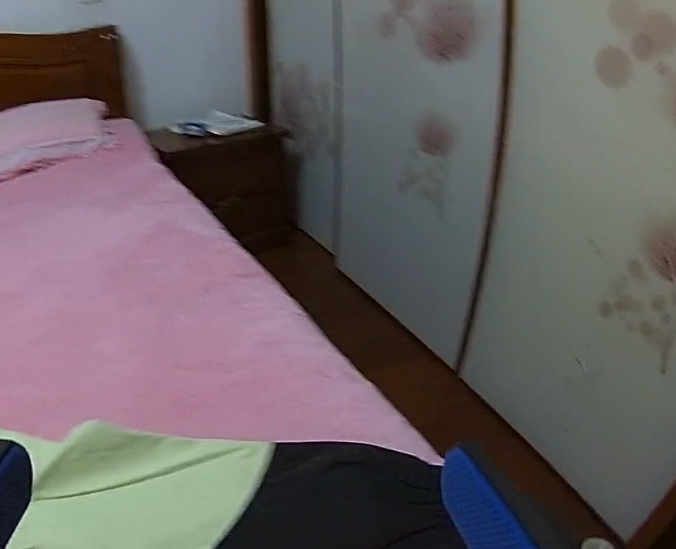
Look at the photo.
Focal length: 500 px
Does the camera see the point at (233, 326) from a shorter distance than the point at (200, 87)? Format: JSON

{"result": true}

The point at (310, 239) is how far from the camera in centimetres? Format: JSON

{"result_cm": 210.0}

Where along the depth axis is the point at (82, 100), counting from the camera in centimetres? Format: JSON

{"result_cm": 155.8}

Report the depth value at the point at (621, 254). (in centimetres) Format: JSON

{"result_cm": 85.9}

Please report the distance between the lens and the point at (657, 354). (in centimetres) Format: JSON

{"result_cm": 81.2}

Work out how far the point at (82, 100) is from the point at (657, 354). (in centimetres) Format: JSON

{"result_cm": 189.0}

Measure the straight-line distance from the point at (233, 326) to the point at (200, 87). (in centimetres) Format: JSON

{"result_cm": 161.5}

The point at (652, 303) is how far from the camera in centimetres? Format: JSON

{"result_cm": 81.0}

